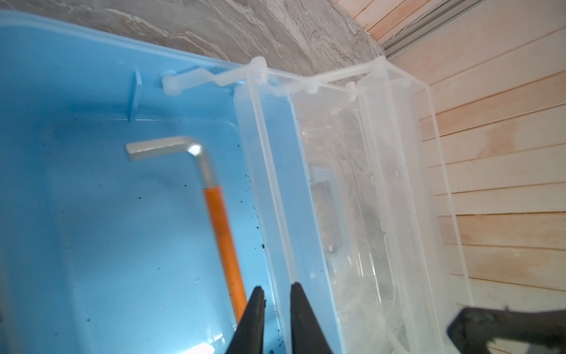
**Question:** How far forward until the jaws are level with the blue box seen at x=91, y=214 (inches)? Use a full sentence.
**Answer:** The along-axis distance from the fingertips to the blue box seen at x=91, y=214 works out to 1.8 inches.

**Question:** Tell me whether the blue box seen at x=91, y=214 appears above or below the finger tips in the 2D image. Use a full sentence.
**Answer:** The blue box seen at x=91, y=214 appears above the finger tips in the 2D image.

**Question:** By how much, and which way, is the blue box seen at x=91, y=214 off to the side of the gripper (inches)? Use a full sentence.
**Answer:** For the fingers to line up with the blue box seen at x=91, y=214, the hand should shift 4.6 inches to the left.

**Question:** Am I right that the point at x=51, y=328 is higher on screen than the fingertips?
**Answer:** No.

